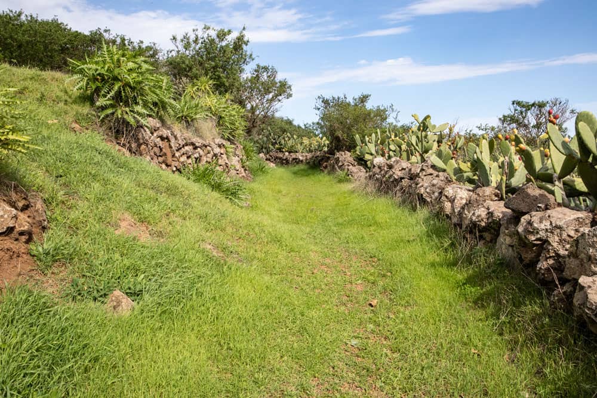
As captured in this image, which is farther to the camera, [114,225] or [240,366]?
[114,225]

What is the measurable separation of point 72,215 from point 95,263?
832 mm

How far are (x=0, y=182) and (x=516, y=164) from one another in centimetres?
753

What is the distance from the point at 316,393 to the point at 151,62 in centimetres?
1606

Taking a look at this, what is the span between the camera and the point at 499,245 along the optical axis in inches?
179

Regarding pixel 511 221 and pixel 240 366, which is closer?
pixel 240 366

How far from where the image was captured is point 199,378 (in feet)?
9.40

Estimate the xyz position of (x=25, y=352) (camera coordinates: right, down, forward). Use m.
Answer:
(-1.92, 1.09, 2.52)

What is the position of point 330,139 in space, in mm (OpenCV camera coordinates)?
(1690, -3160, 18953)

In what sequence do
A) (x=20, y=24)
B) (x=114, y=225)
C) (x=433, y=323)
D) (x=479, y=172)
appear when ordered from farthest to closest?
1. (x=20, y=24)
2. (x=479, y=172)
3. (x=114, y=225)
4. (x=433, y=323)

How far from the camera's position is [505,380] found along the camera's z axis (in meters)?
2.84

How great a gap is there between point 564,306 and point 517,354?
2.02 ft

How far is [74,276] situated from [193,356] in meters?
1.48

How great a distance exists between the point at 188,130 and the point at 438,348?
9.51 m

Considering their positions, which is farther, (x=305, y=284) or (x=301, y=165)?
(x=301, y=165)

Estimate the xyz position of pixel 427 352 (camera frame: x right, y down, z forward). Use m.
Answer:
(1.21, 1.43, 3.35)

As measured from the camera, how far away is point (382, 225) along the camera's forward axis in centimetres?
698

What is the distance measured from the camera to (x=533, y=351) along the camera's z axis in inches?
120

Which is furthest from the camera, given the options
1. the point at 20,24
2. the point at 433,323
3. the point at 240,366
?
the point at 20,24

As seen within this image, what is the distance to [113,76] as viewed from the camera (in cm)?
801

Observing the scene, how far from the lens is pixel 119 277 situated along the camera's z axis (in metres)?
3.70

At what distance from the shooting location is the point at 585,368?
2.75 metres

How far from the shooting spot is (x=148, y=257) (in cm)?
409
